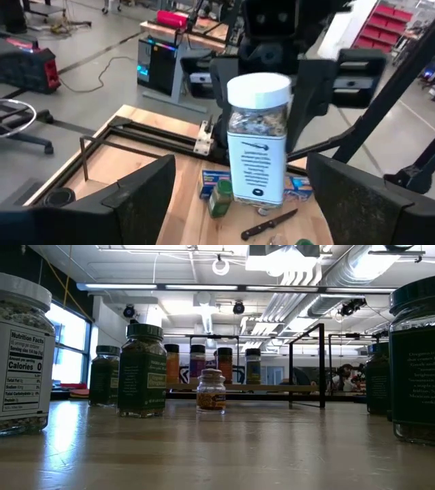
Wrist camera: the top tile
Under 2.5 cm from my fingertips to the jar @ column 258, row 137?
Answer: No
